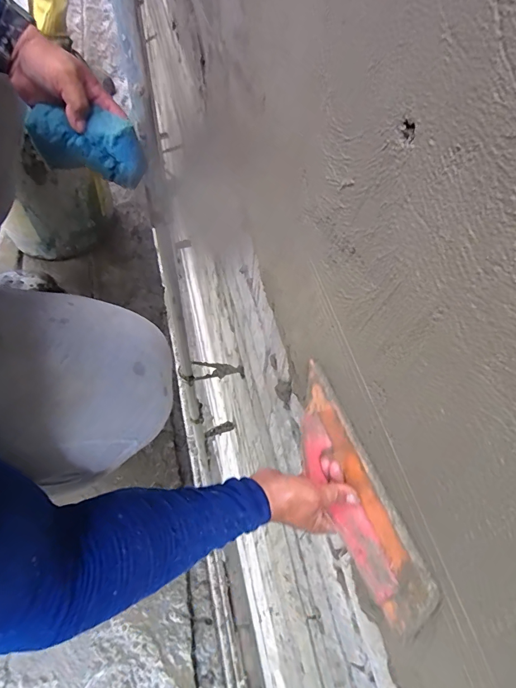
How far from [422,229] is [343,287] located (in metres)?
0.172

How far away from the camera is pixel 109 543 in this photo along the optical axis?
1.210 ft

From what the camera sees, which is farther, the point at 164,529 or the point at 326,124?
the point at 326,124

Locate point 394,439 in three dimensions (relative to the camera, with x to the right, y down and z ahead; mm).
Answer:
(146, 102, 437)

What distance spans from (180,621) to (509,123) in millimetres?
648

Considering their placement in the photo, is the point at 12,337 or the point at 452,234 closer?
the point at 452,234

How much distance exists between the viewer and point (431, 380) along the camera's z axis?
1.145 ft

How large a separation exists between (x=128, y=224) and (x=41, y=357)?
788 millimetres

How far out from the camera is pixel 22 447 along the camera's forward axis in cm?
35.0

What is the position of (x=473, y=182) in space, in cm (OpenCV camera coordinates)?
(14.0, -10.5, 26.7)

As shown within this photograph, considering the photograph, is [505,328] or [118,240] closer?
[505,328]

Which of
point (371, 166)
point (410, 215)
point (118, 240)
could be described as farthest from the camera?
point (118, 240)

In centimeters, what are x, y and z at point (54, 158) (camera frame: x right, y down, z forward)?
(-26.1, -23.8, 52.5)

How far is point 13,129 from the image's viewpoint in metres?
0.648

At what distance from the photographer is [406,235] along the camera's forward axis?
0.351 metres

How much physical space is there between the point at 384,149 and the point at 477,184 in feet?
0.404

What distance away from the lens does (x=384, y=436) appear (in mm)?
458

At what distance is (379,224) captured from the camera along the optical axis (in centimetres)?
38.8

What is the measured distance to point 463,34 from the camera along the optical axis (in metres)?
0.254

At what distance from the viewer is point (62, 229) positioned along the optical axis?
0.919 metres

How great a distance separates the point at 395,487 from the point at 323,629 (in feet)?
3.256

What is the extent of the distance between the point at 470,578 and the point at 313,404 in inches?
13.22

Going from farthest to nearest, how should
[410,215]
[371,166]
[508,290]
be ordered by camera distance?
[371,166] > [410,215] > [508,290]
